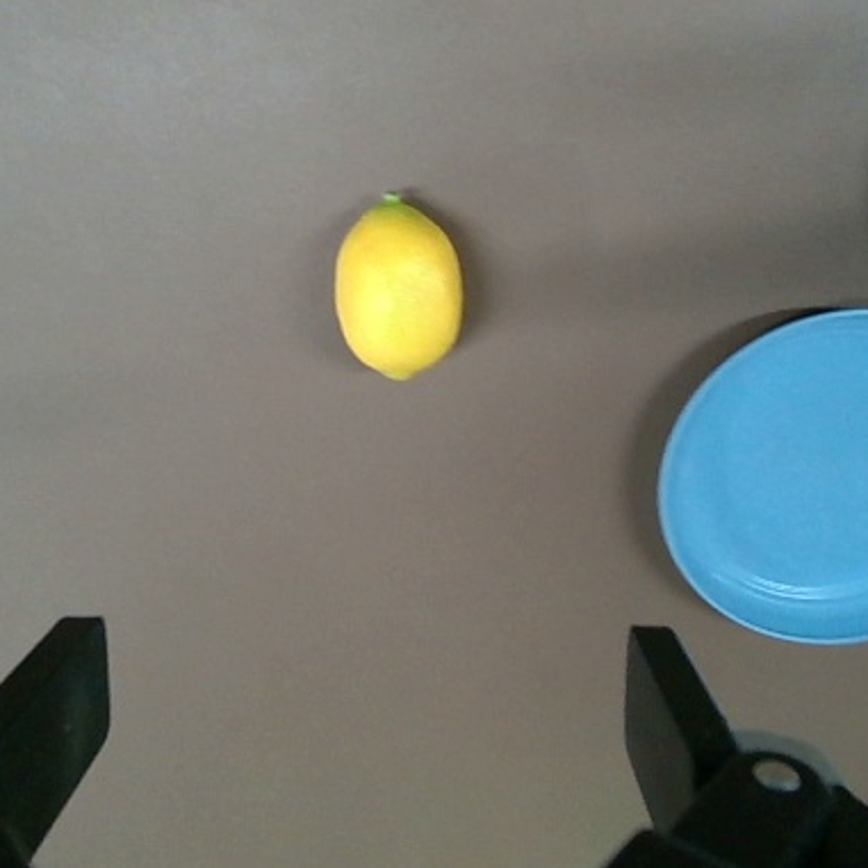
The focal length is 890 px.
Q: For someone behind the camera facing the same way, is the blue plate at (850,475) on their right-hand side?
A: Yes.
Q: To slide the blue plate at (850,475) toward the centre of the photo, which side of it should I push, right or left?
A: Right.
